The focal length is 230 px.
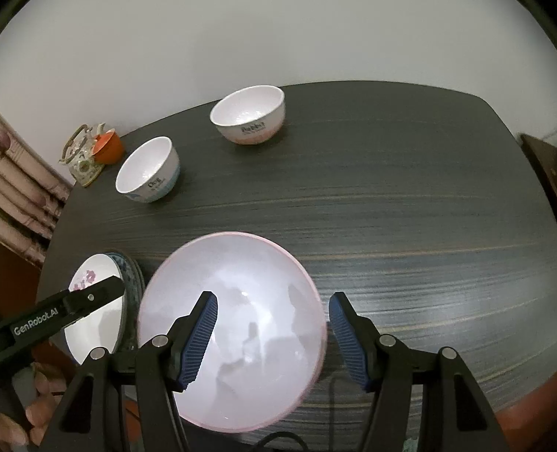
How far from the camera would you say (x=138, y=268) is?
0.872 feet

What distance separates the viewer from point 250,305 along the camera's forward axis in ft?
0.734

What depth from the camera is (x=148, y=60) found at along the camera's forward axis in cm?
34.1

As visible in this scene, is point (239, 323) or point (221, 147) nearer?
point (239, 323)

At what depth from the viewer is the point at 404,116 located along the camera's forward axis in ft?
1.045

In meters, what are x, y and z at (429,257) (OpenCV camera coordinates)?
(0.170, 0.033, 0.213)

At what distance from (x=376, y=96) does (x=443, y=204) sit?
0.830 feet

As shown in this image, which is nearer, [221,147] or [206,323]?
[206,323]

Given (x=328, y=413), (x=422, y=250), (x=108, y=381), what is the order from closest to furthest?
(x=108, y=381) < (x=328, y=413) < (x=422, y=250)

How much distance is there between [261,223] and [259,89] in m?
0.227

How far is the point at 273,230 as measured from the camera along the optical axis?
0.269 metres

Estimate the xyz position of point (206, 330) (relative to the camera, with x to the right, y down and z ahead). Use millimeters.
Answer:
(-33, 48, 92)

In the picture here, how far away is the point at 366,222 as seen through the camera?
24.8 centimetres

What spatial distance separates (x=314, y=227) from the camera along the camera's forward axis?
26.0 centimetres

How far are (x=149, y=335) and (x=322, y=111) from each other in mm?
408

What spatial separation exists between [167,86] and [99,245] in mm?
383

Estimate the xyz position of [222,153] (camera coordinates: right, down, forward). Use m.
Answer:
(-0.091, -0.121, 0.356)

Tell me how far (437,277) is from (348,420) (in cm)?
17.9

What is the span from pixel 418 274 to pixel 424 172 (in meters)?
0.147

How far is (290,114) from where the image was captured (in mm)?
370

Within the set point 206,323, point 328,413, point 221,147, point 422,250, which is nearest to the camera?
point 206,323

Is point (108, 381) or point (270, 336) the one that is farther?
point (270, 336)

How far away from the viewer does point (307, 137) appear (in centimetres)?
33.1
